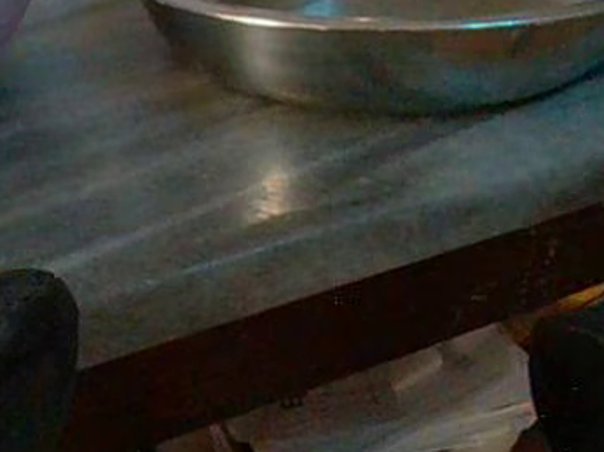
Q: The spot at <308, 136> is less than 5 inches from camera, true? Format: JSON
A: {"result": false}
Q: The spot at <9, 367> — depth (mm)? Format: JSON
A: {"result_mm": 73}
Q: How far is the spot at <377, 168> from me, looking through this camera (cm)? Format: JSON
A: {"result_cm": 16}
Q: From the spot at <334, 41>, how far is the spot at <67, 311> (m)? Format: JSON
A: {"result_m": 0.09}
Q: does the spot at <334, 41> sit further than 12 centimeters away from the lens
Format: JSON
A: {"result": true}
